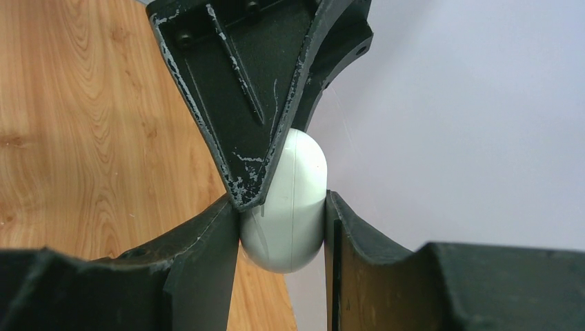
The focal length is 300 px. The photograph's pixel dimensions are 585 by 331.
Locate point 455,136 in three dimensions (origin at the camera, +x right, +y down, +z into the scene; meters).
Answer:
(0.259, -0.042, 0.459)

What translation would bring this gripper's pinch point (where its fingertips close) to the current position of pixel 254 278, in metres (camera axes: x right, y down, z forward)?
(-0.060, 0.197, 0.405)

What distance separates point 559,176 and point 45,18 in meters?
0.745

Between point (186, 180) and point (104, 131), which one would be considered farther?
point (186, 180)

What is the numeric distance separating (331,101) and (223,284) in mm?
513

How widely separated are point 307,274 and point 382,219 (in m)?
0.193

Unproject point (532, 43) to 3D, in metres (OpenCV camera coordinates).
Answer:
(0.337, -0.168, 0.407)

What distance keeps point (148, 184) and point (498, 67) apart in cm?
55.3

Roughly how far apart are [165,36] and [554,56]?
19.64 inches

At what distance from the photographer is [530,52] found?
40.7 centimetres

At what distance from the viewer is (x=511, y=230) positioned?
1.358 feet

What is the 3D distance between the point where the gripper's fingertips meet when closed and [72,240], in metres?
0.333

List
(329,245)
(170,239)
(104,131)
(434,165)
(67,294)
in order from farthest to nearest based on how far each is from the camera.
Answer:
(434,165) > (104,131) > (329,245) > (170,239) > (67,294)

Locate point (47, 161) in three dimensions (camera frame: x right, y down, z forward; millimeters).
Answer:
(-298, -3, 361)

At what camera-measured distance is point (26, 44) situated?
391mm

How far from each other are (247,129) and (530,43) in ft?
1.582

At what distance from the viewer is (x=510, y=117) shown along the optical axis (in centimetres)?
41.9

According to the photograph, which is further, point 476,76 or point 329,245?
point 476,76

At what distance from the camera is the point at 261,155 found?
0.116m

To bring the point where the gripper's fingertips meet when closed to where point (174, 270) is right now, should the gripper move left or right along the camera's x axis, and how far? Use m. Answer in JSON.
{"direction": "left", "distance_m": 0.020}

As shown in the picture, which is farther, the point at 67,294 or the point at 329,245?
the point at 329,245

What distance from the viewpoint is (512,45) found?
420 millimetres

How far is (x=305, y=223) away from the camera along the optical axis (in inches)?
4.93

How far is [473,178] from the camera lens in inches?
17.45

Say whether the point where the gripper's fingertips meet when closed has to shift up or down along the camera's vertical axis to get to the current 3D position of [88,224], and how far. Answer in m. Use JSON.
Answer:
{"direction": "down", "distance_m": 0.059}

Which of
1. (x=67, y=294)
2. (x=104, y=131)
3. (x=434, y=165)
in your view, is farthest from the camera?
(x=434, y=165)

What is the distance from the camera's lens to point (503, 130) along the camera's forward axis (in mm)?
423
